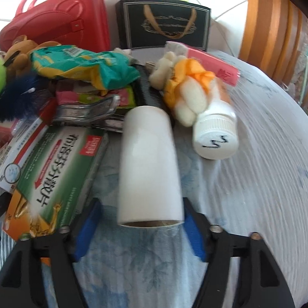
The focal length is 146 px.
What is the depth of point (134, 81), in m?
0.183
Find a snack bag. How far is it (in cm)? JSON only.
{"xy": [86, 64], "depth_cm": 10.6}
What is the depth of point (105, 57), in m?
0.113
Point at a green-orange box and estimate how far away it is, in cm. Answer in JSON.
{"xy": [55, 180], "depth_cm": 11.8}
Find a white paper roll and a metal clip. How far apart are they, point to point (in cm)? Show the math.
White paper roll: pixel (149, 165), depth ≈ 9.7 cm
Metal clip: pixel (86, 111), depth ≈ 12.8 cm
Gap in the image plane ≈ 7.7 cm
Depth gap = 12.8 - 9.7 = 3.1 cm
Distance = sqrt(gap in the image plane^2 + depth gap^2) = sqrt(7.7^2 + 3.1^2) = 8.3 cm
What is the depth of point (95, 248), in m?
0.105
